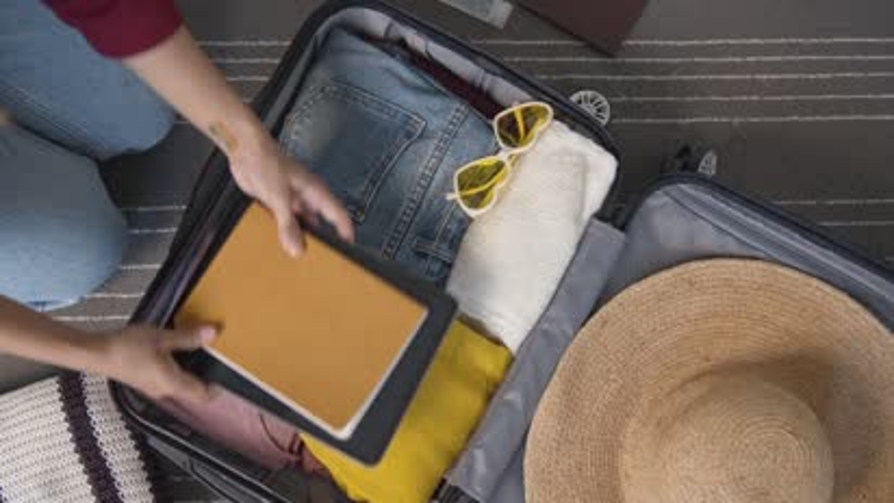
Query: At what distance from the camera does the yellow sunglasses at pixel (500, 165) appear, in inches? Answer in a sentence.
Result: The camera is separated from the yellow sunglasses at pixel (500, 165) by 59.0in.
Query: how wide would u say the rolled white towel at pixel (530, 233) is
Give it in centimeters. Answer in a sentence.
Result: A grasp on the rolled white towel at pixel (530, 233) requires a jaw opening of about 9.9cm.
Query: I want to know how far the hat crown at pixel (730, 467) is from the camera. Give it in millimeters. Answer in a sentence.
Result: In this image, the depth of the hat crown at pixel (730, 467) is roughly 1299mm.
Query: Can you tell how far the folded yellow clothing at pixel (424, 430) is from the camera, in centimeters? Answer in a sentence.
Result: The camera sees the folded yellow clothing at pixel (424, 430) at a depth of 142.6cm.
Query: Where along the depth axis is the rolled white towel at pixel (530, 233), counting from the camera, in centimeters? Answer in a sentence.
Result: The estimated depth of the rolled white towel at pixel (530, 233) from the camera is 146.4cm.
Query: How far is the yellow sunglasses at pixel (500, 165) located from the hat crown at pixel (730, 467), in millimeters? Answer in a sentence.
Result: The straight-line distance between the yellow sunglasses at pixel (500, 165) and the hat crown at pixel (730, 467) is 410mm.
